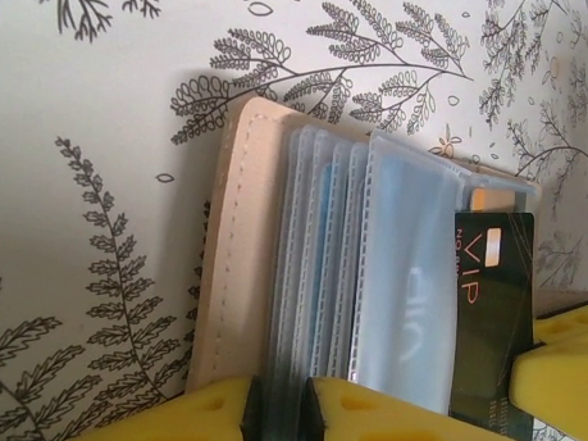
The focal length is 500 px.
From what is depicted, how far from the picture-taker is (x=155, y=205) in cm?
8.5

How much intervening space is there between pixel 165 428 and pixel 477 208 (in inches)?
3.99

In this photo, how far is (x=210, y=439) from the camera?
0.223 feet

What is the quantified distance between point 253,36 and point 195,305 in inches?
2.08

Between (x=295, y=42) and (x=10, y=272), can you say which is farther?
(x=295, y=42)

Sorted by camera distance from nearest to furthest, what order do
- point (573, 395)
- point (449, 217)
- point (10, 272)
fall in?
point (10, 272), point (449, 217), point (573, 395)

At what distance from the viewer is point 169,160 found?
0.282 ft

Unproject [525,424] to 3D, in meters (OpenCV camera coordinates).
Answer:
(0.076, 0.067, 0.167)

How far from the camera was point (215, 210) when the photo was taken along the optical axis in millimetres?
91

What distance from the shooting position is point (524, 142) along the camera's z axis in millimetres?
194

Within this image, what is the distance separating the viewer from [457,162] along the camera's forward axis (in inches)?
6.19

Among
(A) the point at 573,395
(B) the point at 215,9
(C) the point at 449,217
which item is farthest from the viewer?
(A) the point at 573,395

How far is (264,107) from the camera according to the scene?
0.307 ft

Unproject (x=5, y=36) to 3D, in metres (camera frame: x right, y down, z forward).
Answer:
(-0.040, -0.025, 0.066)

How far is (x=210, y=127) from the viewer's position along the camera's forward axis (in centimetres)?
9.2

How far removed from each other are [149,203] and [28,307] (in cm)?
2.5

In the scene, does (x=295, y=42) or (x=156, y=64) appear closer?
(x=156, y=64)

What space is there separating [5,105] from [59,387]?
4.3 cm

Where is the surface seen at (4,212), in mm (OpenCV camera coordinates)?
(-41, -1, 68)

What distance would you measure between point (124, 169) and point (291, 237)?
0.108ft

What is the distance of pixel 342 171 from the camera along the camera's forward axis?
0.099m

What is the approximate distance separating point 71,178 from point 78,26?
0.90 inches

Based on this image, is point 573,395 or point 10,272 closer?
point 10,272
